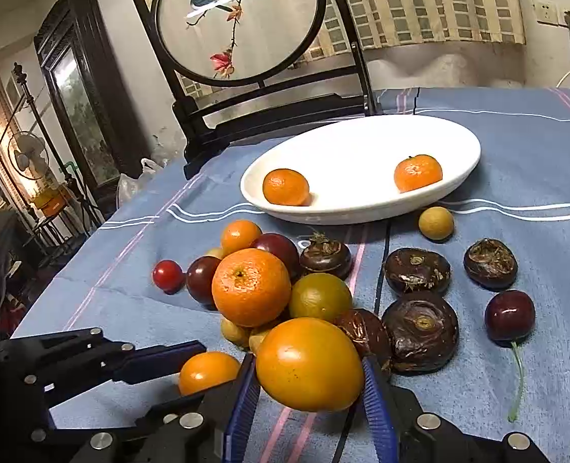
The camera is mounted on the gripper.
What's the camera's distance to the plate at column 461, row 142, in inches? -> 11.2
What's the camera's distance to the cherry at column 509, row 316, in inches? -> 4.8
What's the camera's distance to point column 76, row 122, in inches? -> 57.6
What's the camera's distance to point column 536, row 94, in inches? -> 17.1
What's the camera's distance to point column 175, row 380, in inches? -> 7.4
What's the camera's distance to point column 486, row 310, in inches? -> 5.4
